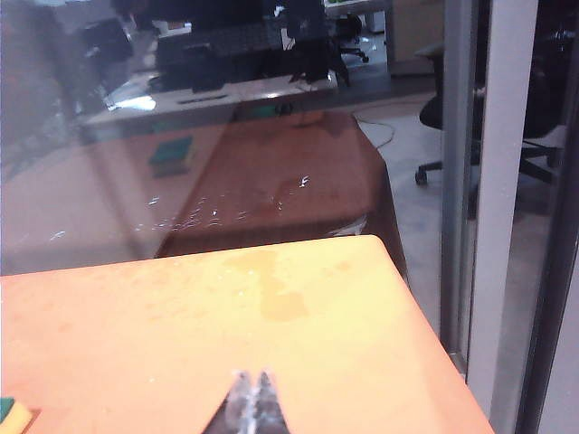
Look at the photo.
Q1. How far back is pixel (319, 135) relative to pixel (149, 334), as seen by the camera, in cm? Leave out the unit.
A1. 43.8

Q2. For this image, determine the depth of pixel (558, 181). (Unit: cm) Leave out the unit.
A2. 45.0

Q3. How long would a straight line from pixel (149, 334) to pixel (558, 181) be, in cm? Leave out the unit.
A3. 45.5

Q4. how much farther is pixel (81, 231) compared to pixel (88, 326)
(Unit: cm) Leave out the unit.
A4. 19.8

